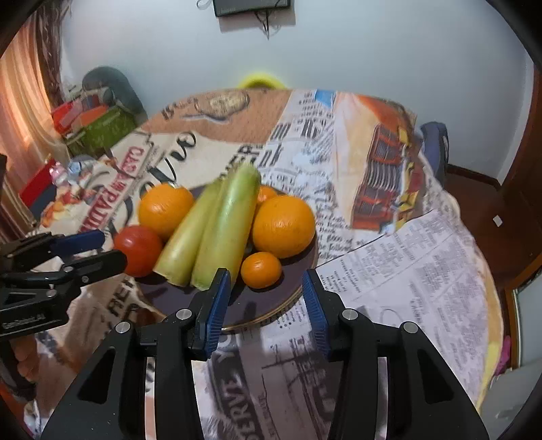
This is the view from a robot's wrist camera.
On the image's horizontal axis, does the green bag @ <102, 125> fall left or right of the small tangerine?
Left
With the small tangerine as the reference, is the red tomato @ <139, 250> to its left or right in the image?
Left
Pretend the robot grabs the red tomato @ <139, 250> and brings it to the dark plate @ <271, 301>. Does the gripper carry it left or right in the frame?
Right
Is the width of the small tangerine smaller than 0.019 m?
Nope
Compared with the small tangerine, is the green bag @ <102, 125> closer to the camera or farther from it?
Farther
